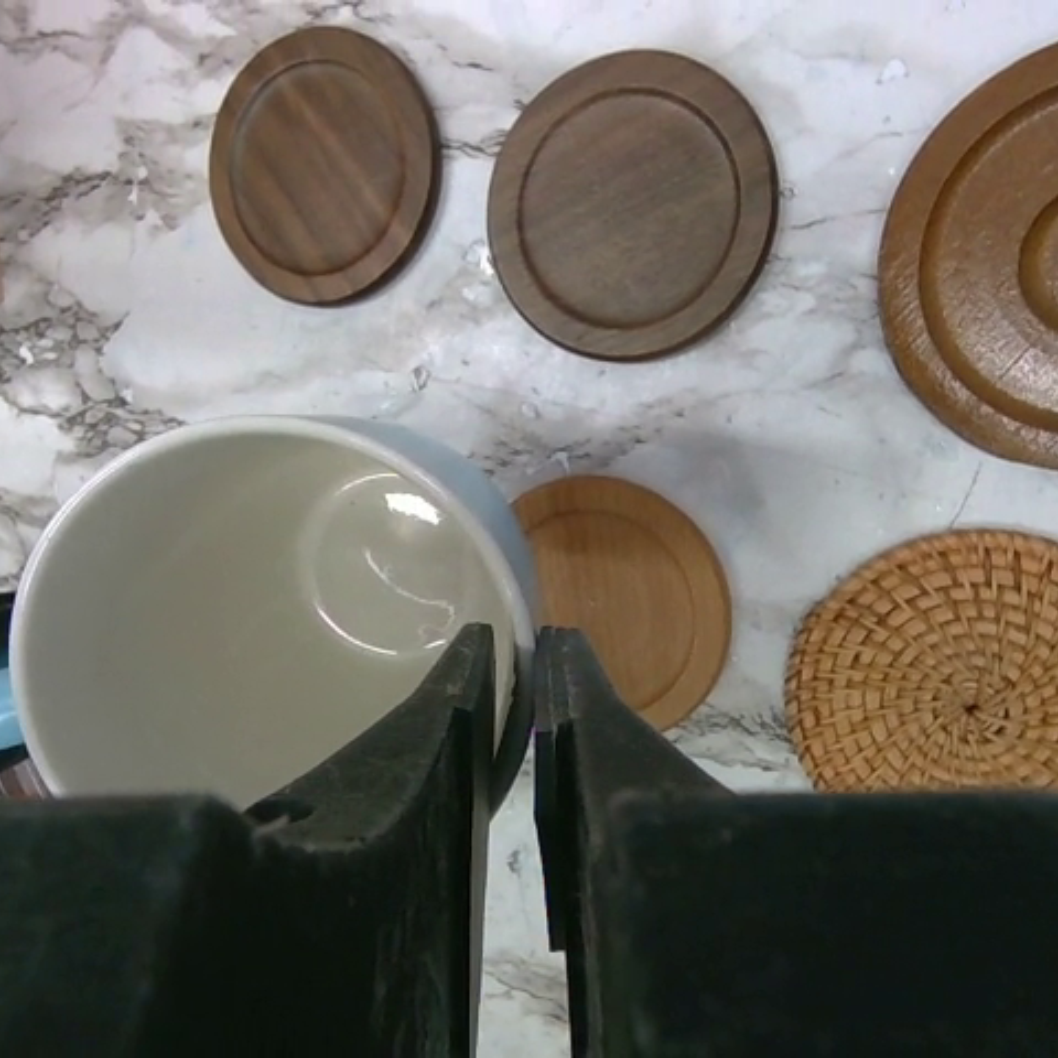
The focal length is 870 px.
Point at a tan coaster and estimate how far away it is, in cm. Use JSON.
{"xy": [975, 660], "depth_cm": 24.9}
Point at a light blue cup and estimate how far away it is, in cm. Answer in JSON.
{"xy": [258, 578], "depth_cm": 18.2}
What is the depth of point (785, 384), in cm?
25.9
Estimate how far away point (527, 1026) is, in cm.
32.0
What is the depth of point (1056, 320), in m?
0.23
